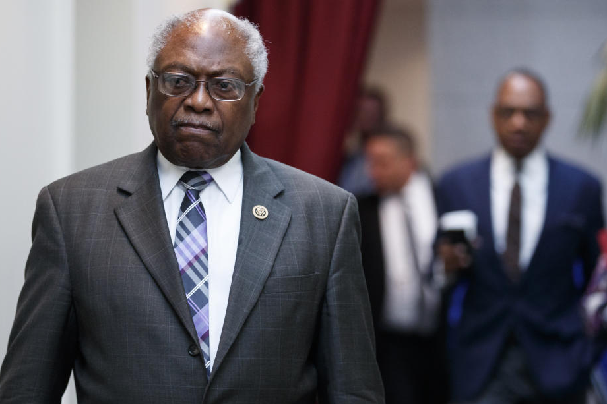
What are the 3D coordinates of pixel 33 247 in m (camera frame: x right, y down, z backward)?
(-0.59, 0.10, -4.51)

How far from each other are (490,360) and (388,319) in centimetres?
165

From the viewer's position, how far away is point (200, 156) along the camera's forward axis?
4504 millimetres

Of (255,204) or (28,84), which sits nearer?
(255,204)

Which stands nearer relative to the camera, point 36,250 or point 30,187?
point 36,250

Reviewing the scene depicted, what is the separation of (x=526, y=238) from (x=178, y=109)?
441cm

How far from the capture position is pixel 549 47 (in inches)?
608

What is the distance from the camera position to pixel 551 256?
850 cm

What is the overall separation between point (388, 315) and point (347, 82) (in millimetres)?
1345

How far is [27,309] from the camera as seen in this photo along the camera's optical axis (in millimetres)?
4426

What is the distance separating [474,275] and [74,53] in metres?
2.37

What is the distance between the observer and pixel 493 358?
8.38m

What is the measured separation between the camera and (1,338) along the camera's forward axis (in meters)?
5.79

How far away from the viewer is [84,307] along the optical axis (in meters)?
4.41

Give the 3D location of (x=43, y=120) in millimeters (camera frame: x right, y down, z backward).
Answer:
(-794, -250, -6273)

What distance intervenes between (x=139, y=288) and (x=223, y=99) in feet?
1.49

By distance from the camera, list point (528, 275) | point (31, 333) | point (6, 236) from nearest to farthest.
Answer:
point (31, 333), point (6, 236), point (528, 275)

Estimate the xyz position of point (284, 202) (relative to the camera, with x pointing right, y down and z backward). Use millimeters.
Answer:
(-44, 2, -4801)

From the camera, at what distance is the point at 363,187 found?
1137 centimetres

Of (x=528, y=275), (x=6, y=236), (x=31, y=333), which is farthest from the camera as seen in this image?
(x=528, y=275)

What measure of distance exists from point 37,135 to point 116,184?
1550mm

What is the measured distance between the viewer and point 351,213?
16.0ft

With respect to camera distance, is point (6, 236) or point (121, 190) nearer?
point (121, 190)
